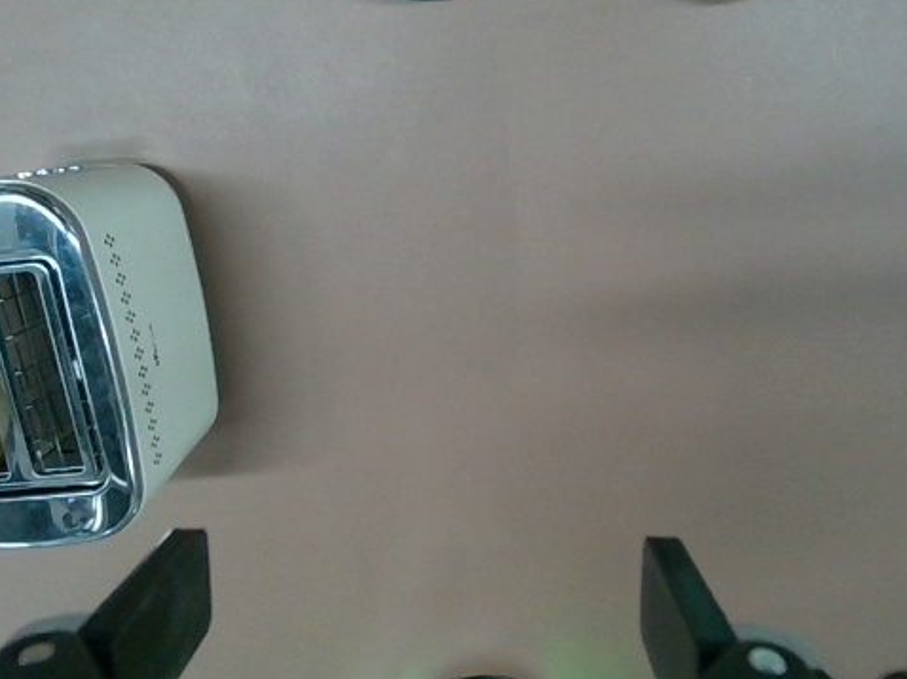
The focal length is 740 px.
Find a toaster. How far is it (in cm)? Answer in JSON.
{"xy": [69, 266], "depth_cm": 45.3}
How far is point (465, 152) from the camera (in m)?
0.609
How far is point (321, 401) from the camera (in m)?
0.665
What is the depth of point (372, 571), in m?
0.707
